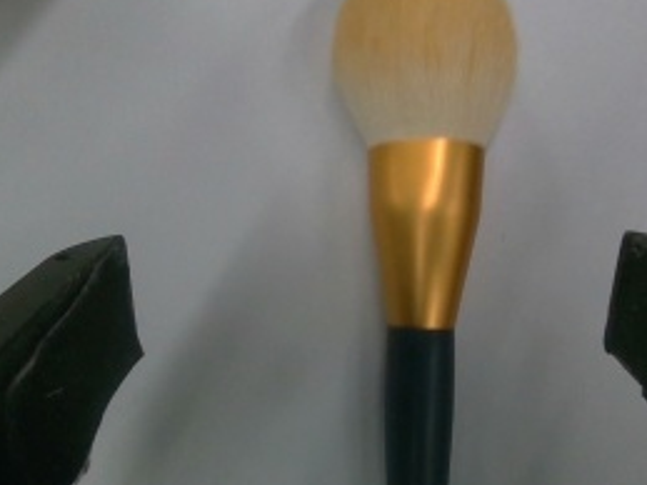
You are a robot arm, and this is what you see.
The distance from the camera to the spot at (x=465, y=338) comes out to 14.9cm.
The camera is separated from the round brush near (x=425, y=173) by 12.9cm.
Judging by eye, the spot at (x=268, y=36) is 15.4cm from the camera.
The z-distance from the camera to the spot at (x=628, y=418) is 15.1cm.
The spot at (x=316, y=266) has a depth from the camera of 14.8cm.
The spot at (x=548, y=78) is at a depth of 16.0cm.
